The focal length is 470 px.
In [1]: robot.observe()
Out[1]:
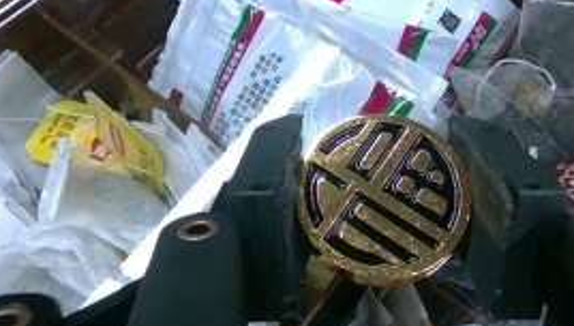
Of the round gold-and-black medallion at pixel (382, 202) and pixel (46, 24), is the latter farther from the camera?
yep
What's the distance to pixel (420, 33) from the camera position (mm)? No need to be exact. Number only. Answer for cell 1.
140
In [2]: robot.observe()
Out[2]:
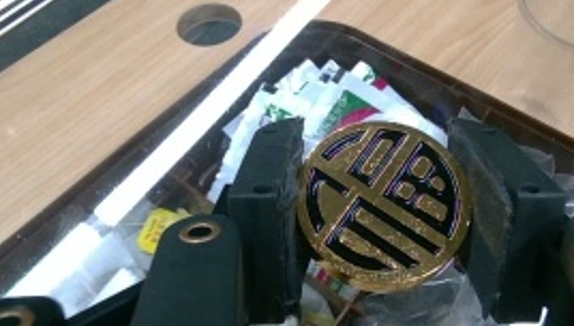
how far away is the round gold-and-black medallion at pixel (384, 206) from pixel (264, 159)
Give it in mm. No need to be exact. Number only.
26
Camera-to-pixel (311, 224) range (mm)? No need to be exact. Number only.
92
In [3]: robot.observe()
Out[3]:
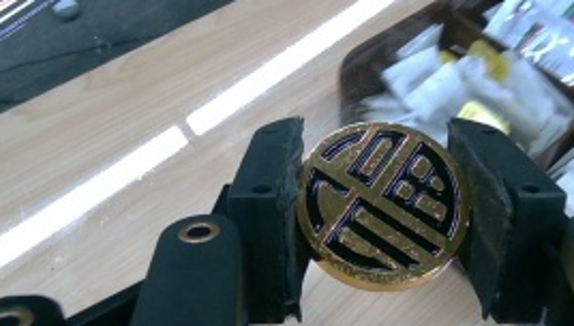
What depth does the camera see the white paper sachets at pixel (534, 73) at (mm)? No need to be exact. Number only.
284
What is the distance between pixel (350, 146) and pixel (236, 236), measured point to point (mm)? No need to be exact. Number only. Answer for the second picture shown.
37
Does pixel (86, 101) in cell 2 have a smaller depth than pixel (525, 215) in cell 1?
nope
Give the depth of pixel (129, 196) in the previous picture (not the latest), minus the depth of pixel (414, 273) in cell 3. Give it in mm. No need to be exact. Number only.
144
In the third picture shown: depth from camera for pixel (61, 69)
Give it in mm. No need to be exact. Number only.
1377
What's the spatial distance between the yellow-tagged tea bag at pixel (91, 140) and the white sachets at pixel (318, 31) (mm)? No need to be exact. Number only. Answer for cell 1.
73
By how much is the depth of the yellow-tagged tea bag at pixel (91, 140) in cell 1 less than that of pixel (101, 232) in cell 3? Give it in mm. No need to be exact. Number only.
169
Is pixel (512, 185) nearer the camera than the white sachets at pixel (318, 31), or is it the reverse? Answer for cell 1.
pixel (512, 185)
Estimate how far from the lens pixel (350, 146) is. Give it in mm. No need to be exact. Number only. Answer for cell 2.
100
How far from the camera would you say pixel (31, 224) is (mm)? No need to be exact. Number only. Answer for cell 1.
119
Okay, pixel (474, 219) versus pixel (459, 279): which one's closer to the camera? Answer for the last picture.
pixel (474, 219)
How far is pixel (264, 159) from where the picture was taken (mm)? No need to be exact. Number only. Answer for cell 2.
91
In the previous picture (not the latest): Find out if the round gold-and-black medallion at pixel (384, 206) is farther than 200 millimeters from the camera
nope
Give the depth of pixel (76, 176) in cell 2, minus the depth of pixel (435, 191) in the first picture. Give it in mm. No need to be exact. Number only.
204
